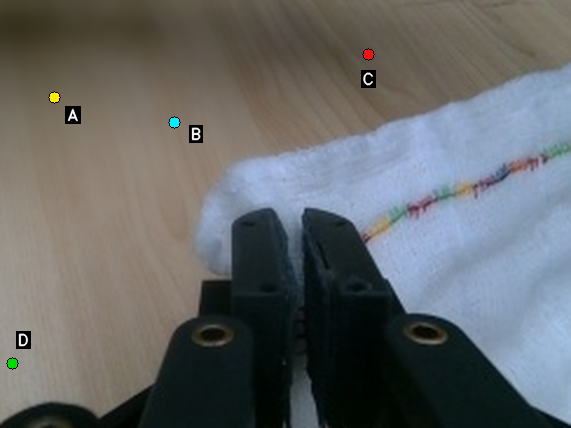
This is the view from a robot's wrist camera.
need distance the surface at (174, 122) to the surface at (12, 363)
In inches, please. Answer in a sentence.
My estimate is 4.4 in.

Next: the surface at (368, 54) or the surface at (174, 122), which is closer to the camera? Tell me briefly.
The surface at (174, 122), it seems.

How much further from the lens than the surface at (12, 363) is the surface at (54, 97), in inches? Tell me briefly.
Looks like 2.4 in.

